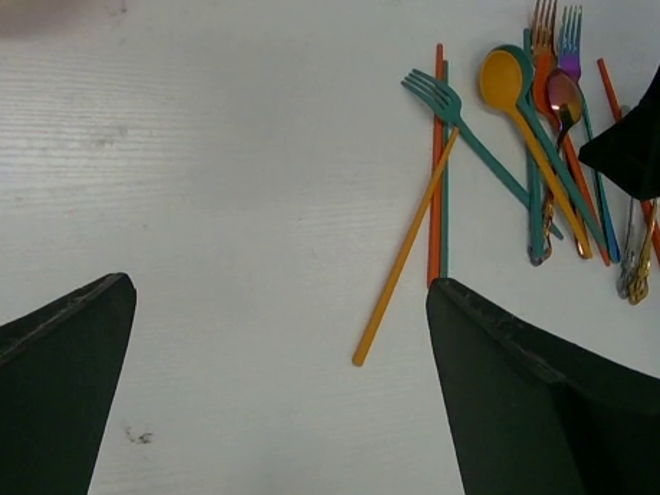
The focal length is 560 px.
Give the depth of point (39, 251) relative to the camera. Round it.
33 cm from the camera.

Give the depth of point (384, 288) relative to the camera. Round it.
40 cm from the camera.

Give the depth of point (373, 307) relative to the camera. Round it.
40 cm from the camera.

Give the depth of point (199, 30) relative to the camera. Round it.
37 cm from the camera.

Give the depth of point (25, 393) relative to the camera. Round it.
9 cm from the camera.

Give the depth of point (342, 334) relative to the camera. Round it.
39 cm from the camera.

